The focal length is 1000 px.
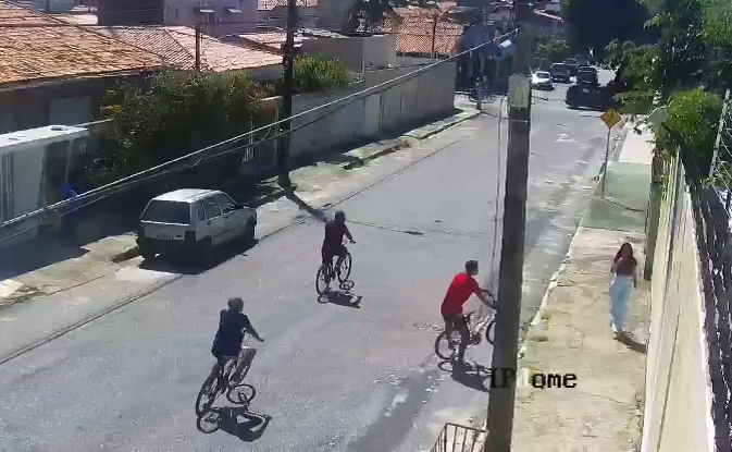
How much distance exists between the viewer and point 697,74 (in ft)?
56.2

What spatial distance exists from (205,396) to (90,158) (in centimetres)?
1230

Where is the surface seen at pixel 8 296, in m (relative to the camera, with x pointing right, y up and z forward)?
(-5.56, -1.10, 15.52)

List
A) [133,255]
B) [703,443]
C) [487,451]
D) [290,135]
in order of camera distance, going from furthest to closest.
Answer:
[290,135]
[133,255]
[487,451]
[703,443]

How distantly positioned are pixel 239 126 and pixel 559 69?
4465 centimetres

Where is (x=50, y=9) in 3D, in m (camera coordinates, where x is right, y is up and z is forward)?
(-18.23, 12.51, 57.72)

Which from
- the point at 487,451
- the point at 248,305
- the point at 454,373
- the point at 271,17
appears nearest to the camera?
the point at 487,451

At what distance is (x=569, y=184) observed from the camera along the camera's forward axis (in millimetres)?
29672

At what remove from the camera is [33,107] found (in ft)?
73.2

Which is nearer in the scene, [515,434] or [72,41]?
[515,434]

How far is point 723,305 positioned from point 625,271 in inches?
361

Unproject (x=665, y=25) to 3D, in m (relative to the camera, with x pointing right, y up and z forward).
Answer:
(5.30, 3.55, 17.70)

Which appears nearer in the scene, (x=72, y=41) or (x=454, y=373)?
(x=454, y=373)

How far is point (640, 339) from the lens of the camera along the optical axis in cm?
1449

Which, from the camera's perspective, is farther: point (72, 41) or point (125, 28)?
point (125, 28)

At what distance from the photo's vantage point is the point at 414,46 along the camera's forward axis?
57344 millimetres

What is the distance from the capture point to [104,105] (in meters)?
23.6

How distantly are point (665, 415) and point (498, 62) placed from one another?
52.0 m

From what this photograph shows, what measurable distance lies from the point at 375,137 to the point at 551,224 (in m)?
15.2

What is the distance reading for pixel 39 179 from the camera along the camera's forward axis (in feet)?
65.8

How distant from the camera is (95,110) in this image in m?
24.6

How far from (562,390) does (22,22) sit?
2065 centimetres

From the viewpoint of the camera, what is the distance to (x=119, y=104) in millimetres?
23516
